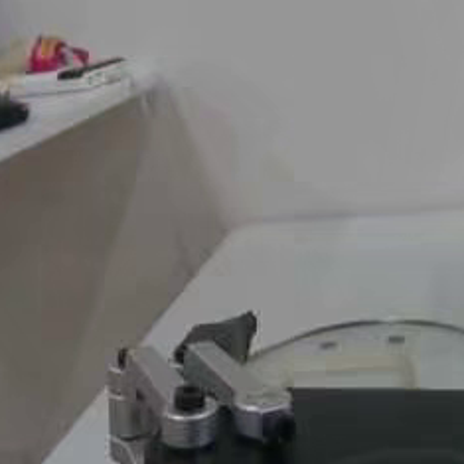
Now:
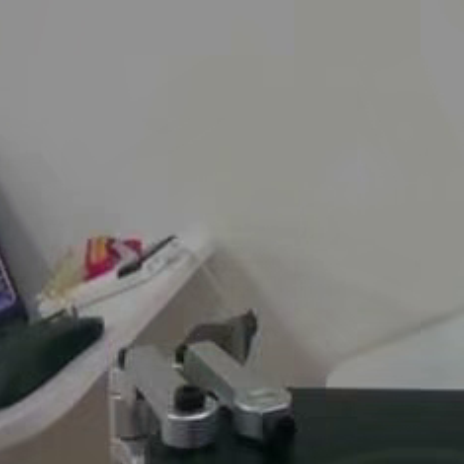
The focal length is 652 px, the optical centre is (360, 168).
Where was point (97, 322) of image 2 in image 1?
[24, 108]
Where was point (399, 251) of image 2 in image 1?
[327, 139]
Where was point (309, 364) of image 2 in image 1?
[218, 222]
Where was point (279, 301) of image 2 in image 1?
[206, 151]
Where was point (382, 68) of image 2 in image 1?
out of view
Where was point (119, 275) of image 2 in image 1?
[59, 77]
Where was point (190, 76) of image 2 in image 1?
out of view
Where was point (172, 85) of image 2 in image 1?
out of view
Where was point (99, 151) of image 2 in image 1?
out of view
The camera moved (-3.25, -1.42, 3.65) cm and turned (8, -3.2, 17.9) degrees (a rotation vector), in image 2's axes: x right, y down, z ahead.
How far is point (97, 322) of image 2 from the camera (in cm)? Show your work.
Same point in image 1: (24, 108)
Lens distortion: small
With the camera's turn undone = (24, 108) rotated by (-8, 3.2, -17.9) degrees = (78, 297)
Shift in y = 297 - 322 = -25 px
Pixels from centre = 297 - 168 = 129 px
Depth = (focal length * move down - pixels from centre * move ahead) / shift = (652 * (-1.42) - 129 * 3.65) / (-25) = (-925.84 - 470.85) / (-25) = -1396.69 / (-25) = 55.9 cm
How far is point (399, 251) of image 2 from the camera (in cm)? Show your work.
Same point in image 1: (327, 139)
Lens distortion: small
With the camera's turn undone = (327, 139) rotated by (-8, 3.2, -17.9) degrees = (370, 235)
Shift in x = 370 - 399 = -29 px
Pixels from centre = 370 - 360 = 10 px
Depth = (focal length * move right - pixels from centre * move ahead) / shift = (652 * (-3.25) - 10 * 3.65) / (-29) = (-2119 - 36.5) / (-29) = -2155.5 / (-29) = 74.3 cm
